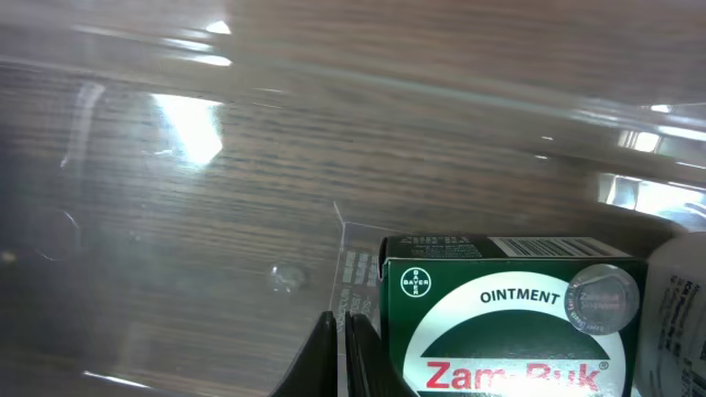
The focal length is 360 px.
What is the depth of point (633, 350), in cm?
9.0
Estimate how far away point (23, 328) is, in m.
0.140
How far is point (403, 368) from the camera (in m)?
0.089
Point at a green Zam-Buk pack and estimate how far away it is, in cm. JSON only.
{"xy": [511, 309], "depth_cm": 8.7}
